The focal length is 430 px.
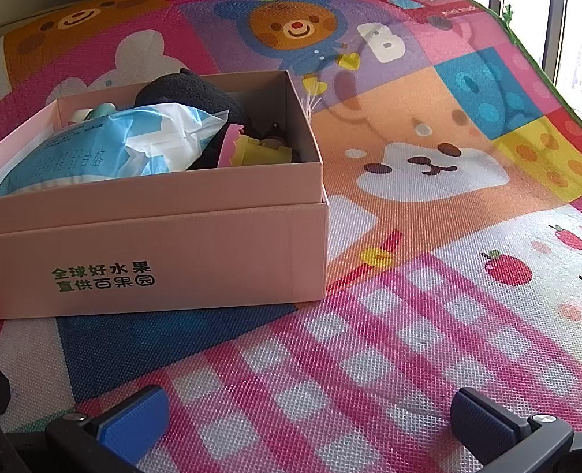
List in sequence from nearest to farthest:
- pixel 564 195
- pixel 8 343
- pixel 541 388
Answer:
1. pixel 541 388
2. pixel 8 343
3. pixel 564 195

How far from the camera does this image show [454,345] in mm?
170

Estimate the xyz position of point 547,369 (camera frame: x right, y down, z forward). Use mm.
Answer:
(110, 54, 155)

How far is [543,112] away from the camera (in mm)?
398

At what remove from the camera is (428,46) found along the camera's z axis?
1.312ft

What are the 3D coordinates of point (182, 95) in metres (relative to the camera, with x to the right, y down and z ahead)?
(-0.069, -0.092, 0.260)

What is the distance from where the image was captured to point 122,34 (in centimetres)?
38.0

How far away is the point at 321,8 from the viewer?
0.405 meters

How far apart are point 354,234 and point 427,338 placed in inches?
3.30

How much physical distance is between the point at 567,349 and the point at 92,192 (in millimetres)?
217

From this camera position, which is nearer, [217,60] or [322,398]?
[322,398]

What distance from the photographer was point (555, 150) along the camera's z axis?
0.374m

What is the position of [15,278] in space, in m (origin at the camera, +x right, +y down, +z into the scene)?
(-0.130, 0.015, 0.172)

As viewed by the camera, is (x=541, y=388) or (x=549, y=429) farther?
(x=541, y=388)

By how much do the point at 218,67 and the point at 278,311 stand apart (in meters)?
0.273

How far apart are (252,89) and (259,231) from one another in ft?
0.587

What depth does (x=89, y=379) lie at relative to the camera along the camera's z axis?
159mm

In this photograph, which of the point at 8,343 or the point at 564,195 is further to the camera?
the point at 564,195

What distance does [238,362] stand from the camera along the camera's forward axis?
166 mm

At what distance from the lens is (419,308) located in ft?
0.623

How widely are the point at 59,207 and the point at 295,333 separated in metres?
0.112

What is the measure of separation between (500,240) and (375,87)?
205mm

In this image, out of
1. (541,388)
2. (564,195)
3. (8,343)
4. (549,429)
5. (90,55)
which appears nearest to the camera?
(549,429)
